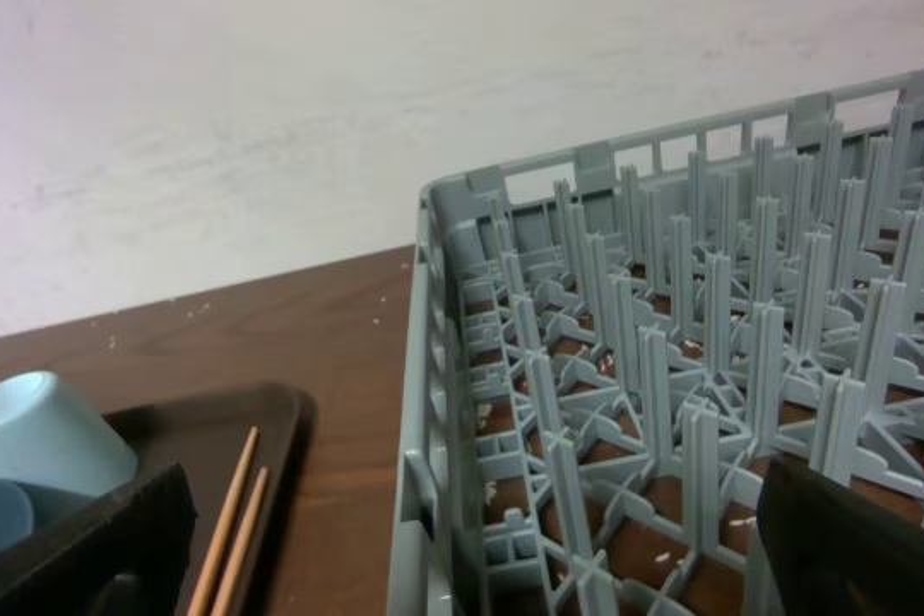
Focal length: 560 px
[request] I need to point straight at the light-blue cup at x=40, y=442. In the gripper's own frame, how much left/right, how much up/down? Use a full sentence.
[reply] The in-plane displacement from the gripper axis to the light-blue cup at x=40, y=442 amounts to 26.1 cm to the left and 13.8 cm down.
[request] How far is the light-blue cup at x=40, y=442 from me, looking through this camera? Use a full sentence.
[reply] The light-blue cup at x=40, y=442 has a depth from the camera of 32.6 cm.
